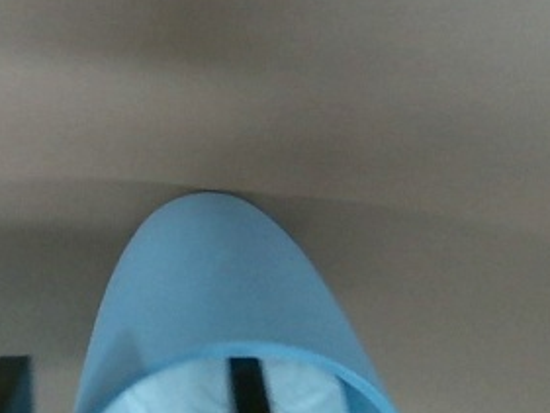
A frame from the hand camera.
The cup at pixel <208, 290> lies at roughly 18.7cm from the camera.
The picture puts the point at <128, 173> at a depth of 25.1cm.
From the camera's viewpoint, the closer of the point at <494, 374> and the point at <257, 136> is the point at <257, 136>.
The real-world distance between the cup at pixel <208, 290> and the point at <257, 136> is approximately 7.9cm.
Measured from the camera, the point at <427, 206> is 27.5cm away.
